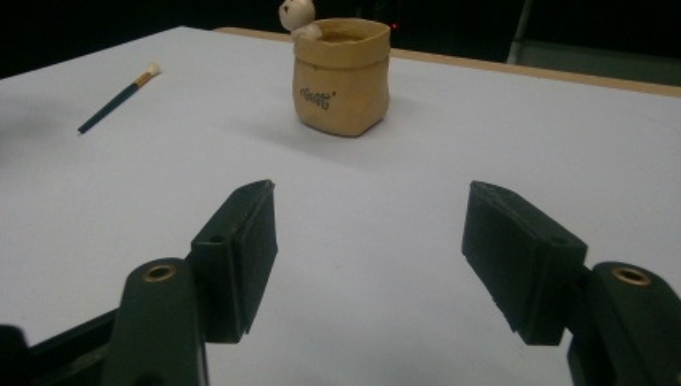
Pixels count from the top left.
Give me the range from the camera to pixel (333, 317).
Roughly 0.163 m
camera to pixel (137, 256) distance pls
Roughly 0.201 m
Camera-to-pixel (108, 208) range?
Roughly 0.237 m
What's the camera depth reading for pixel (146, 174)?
Roughly 0.268 m
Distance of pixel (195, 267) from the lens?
Roughly 0.069 m
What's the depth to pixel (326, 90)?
Roughly 0.269 m
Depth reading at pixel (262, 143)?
Roughly 0.293 m
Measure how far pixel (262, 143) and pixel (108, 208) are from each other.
Roughly 0.121 m
